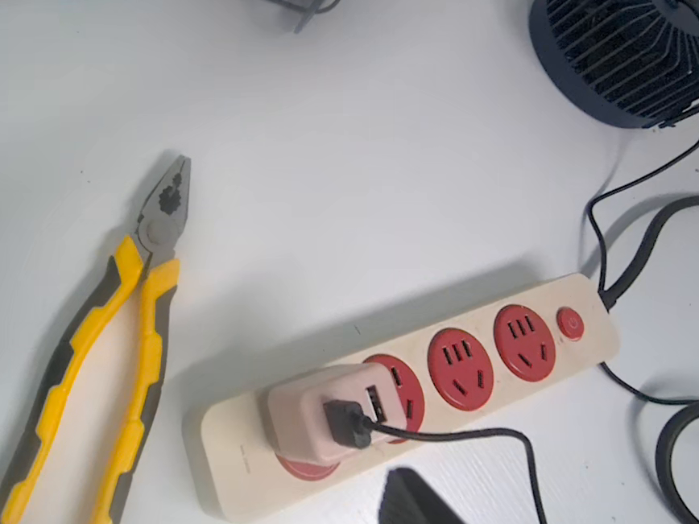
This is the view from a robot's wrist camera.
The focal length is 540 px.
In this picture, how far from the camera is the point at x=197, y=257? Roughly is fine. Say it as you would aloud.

Two hundred seventy-eight millimetres.

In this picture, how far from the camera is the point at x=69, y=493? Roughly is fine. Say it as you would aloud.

Two hundred twenty-two millimetres.

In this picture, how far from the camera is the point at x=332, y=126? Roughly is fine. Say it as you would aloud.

Three hundred forty-seven millimetres.

